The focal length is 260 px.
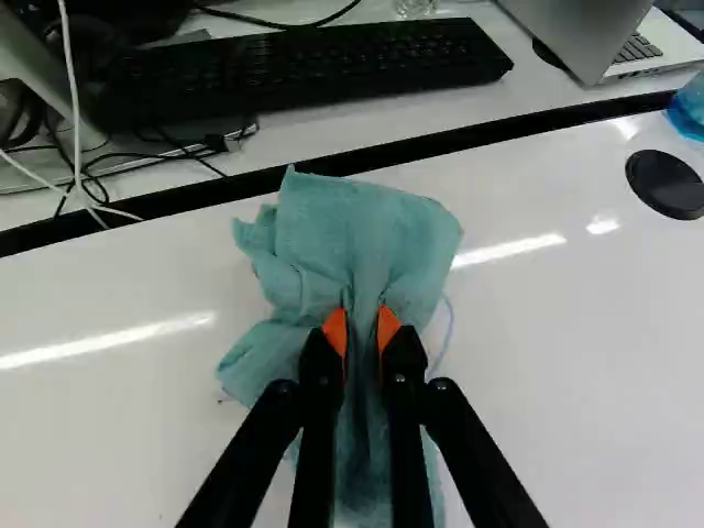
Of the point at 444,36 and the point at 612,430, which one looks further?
the point at 444,36

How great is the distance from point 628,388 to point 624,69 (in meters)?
0.355

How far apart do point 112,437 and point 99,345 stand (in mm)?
72

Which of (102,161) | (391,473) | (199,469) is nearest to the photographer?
(391,473)

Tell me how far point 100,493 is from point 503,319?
1.057 ft

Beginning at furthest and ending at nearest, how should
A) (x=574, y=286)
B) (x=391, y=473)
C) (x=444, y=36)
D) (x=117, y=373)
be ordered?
1. (x=444, y=36)
2. (x=574, y=286)
3. (x=117, y=373)
4. (x=391, y=473)

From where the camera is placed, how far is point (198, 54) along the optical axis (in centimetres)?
28.3

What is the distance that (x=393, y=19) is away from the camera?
35.5cm

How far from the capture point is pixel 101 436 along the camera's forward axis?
0.185m

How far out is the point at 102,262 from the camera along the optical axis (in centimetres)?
23.4

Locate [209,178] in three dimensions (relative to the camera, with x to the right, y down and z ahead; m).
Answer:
(-0.151, -0.095, 0.260)

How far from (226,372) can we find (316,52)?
331 millimetres

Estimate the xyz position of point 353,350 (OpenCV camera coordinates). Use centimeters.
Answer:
(-0.5, 4.6, 16.0)

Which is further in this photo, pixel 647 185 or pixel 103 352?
pixel 647 185

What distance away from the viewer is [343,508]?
0.143 meters

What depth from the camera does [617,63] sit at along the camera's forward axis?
29.5 cm

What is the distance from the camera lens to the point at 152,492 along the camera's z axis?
17.4 centimetres

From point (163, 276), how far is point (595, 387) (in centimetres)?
36.5

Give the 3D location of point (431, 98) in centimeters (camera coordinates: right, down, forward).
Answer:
(8.0, -20.2, 30.0)

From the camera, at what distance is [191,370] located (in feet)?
0.663

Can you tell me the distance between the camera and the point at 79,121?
0.214 metres

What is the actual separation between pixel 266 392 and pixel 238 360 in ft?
0.235

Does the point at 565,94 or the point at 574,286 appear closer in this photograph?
the point at 574,286
